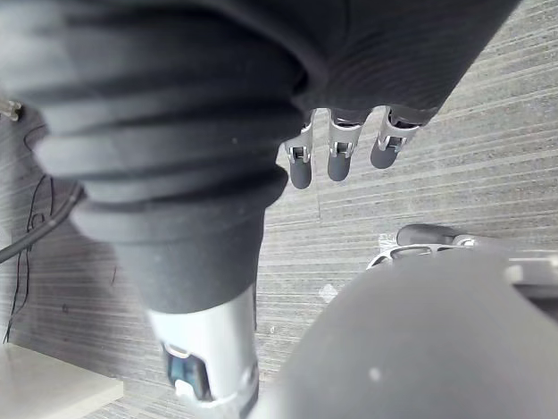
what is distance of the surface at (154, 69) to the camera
1.7 in.

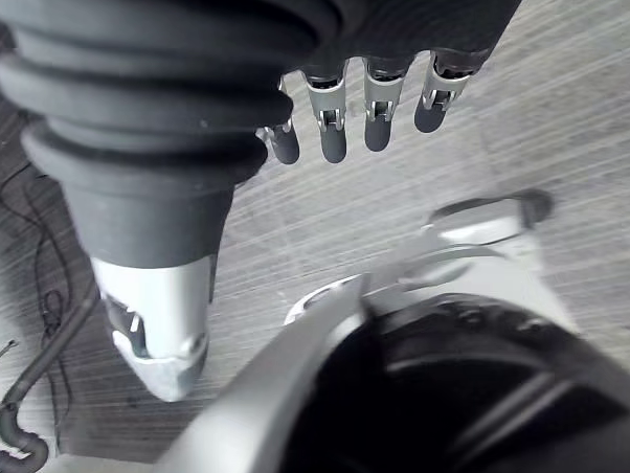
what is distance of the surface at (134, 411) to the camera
38.9 in.

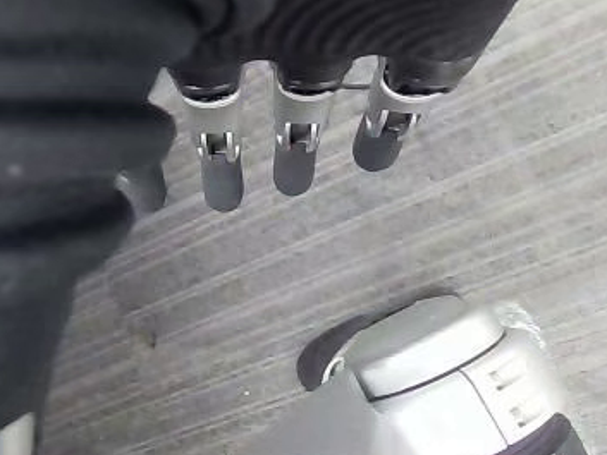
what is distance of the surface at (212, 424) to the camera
22.9 in.

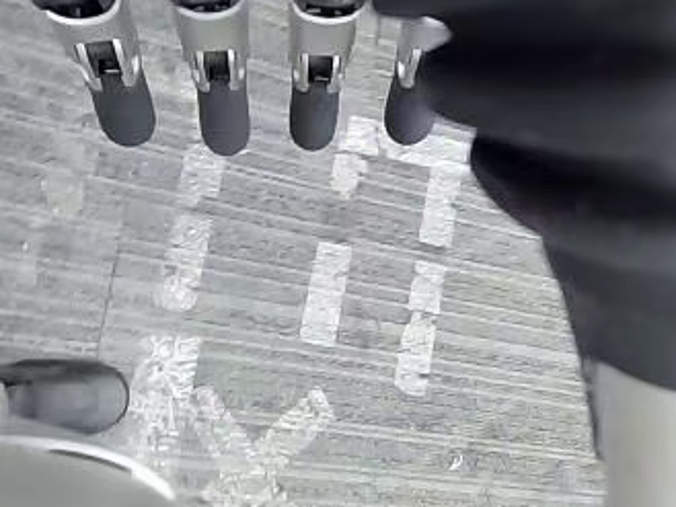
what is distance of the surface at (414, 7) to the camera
2.5 in.

